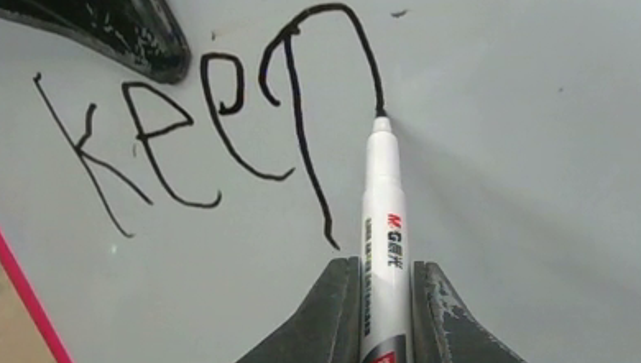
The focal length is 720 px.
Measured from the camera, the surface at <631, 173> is 16.9 cm away.
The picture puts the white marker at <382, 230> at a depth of 14.3 cm.
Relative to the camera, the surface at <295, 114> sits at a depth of 18.9 cm.
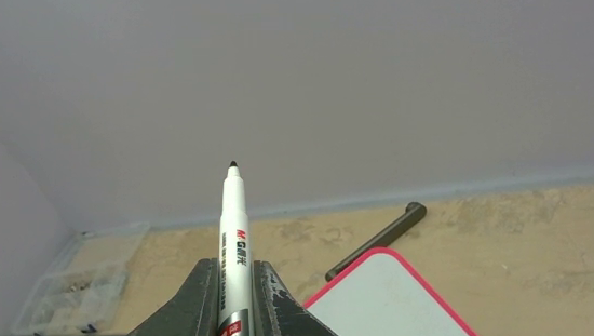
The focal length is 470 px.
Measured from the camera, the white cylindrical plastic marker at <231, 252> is 13.8 cm away.
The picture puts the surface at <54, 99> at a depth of 81.3 cm.
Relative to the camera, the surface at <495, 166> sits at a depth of 76.0 cm.
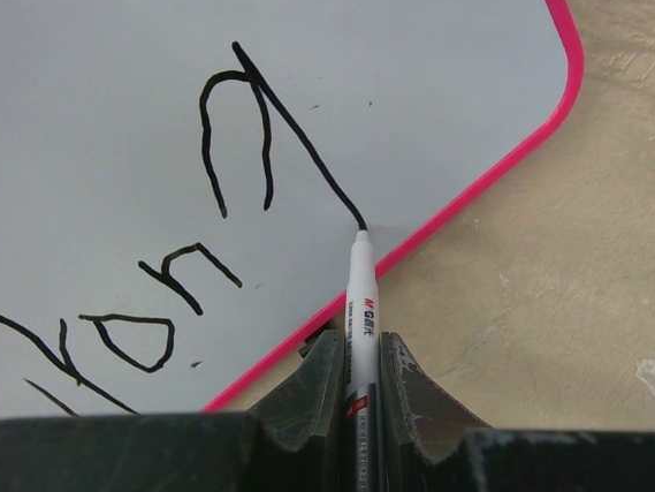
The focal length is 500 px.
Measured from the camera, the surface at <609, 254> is 19.8 cm away.
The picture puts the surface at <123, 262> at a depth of 17.1 cm.
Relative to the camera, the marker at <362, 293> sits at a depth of 14.8 cm.
